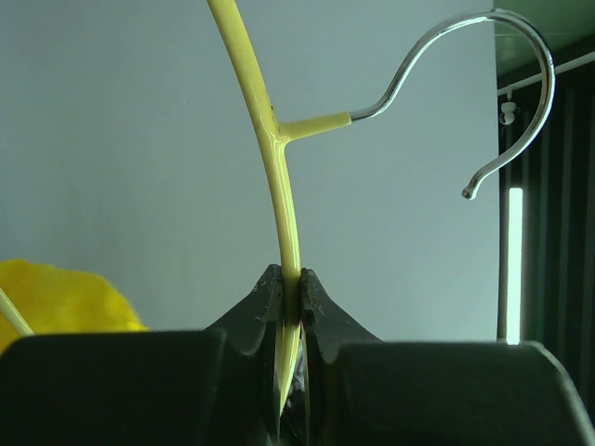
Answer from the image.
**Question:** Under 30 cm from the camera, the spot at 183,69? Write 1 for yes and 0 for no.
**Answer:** 0

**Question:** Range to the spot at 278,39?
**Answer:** 67.6 cm.

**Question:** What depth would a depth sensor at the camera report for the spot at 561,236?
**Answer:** 198.4 cm.

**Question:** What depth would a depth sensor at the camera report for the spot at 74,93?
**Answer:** 64.0 cm.

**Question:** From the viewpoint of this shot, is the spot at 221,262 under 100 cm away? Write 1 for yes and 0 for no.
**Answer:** 1

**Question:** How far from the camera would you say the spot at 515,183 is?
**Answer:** 227.0 cm.

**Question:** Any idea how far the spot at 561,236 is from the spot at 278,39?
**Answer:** 202.7 cm.

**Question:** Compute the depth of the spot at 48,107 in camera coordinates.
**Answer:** 63.5 cm.

